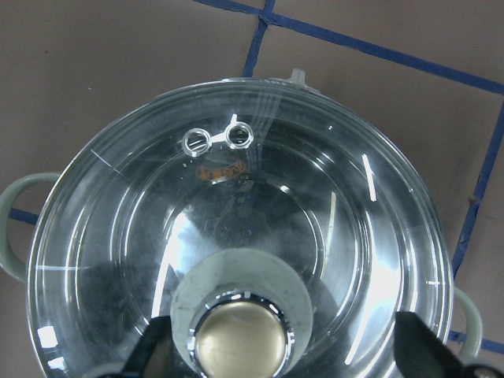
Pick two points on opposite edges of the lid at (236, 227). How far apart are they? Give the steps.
Actual size ≈ 21.8 cm
Edge pixels: (37, 227), (439, 228)
Size in pixels = √((439 - 37)² + (228 - 227)²) = 402 px
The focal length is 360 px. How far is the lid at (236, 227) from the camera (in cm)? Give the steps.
Depth = focal length × actual size / size in pixels = 360 × 21.8 / 402 = 19.5 cm
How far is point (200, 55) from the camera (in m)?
0.33
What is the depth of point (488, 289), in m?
0.35
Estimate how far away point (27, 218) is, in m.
0.34
